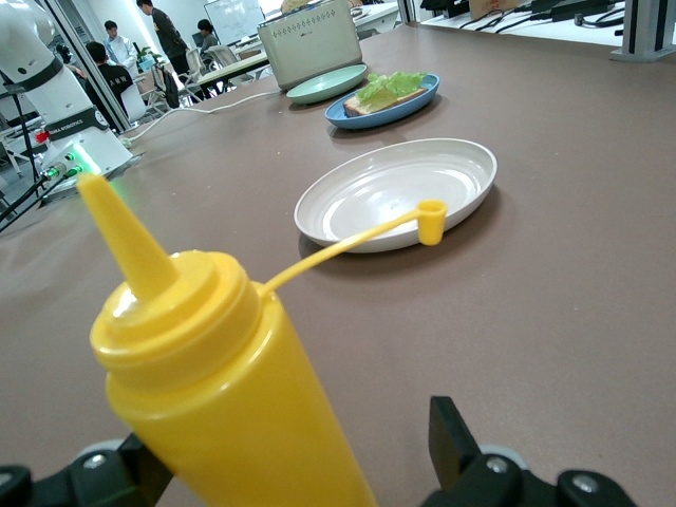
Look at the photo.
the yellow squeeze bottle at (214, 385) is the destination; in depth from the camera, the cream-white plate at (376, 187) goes closer
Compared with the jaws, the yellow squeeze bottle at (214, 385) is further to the left in the image.
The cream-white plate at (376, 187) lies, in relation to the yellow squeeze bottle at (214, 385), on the right side of it in the image.
